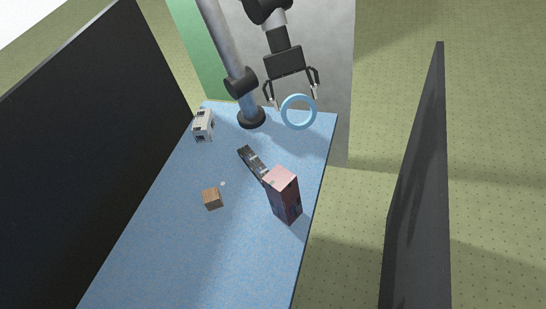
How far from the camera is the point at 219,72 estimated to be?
2.45m

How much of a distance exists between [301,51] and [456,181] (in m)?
1.55

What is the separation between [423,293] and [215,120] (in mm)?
994

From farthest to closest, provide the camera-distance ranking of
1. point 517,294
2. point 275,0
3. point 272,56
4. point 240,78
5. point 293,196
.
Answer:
point 517,294
point 240,78
point 293,196
point 272,56
point 275,0

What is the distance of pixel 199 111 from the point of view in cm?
126.7

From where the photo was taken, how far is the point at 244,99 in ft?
3.82

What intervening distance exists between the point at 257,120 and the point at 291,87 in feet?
1.58

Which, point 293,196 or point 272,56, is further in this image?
point 293,196

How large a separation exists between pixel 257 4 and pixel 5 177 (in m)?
0.78

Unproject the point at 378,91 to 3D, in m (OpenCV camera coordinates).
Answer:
(0.852, -0.505, 2.461)

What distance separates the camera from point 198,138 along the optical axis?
1.24 m

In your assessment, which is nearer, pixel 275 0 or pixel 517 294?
pixel 275 0

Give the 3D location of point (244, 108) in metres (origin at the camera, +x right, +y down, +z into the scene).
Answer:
(-0.112, -0.181, 1.201)

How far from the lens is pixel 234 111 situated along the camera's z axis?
134.7 cm

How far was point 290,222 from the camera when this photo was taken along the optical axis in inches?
37.76

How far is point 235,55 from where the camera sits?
3.459 ft

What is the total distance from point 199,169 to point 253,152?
223mm

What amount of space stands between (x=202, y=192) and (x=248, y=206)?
163mm

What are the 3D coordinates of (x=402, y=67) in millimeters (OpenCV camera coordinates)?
(1099, -734, 2592)

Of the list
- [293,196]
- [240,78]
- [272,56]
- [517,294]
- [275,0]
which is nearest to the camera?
[275,0]

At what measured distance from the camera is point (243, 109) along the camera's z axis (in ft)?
3.97

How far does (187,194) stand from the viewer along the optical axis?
3.648 feet

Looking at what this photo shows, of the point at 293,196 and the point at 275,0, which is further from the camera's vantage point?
the point at 293,196
